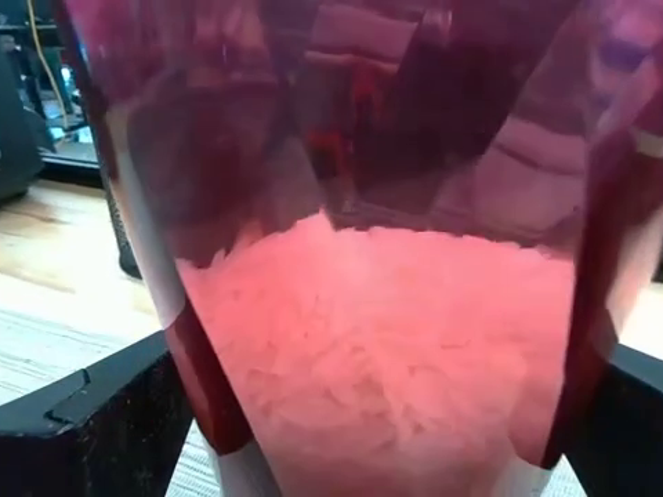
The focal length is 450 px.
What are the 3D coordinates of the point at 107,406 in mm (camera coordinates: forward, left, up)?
(67, 34, -24)

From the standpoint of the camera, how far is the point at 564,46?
0.042 meters

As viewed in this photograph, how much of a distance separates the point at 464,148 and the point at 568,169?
0.43 inches

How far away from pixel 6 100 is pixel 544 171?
0.405 m

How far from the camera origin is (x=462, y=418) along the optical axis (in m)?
0.062

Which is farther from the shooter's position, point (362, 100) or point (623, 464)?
point (623, 464)

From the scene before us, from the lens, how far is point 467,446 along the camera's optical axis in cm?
6.4

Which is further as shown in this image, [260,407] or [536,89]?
[260,407]

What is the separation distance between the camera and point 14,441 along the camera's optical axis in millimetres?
51

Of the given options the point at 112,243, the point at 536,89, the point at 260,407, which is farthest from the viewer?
the point at 112,243

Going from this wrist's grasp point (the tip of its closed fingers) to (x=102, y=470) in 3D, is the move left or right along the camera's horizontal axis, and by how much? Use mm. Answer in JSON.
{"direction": "left", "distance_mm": 44}

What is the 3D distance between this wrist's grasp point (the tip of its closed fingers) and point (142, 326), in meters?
0.151

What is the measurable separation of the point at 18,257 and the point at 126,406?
276mm

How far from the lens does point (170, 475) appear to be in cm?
8.8

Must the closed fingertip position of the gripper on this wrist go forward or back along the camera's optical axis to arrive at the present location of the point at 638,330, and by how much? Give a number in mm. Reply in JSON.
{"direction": "forward", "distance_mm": 111}

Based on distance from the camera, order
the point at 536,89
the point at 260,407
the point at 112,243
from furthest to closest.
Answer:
1. the point at 112,243
2. the point at 260,407
3. the point at 536,89

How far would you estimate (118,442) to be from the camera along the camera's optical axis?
0.071 metres

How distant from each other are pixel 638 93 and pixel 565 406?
0.140ft

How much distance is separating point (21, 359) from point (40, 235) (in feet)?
0.512

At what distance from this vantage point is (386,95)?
4.6 centimetres

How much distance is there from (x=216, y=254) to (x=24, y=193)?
440 millimetres

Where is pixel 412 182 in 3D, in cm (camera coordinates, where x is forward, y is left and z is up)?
(5.0, -0.9, 0.7)

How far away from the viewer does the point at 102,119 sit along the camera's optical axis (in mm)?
51

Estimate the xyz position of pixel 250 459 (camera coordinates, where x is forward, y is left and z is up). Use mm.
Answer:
(71, 13, -34)

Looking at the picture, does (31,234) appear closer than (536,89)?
No

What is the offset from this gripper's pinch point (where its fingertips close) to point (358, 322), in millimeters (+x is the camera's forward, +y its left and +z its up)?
(-52, 6, 10)

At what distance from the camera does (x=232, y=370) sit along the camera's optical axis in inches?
2.47
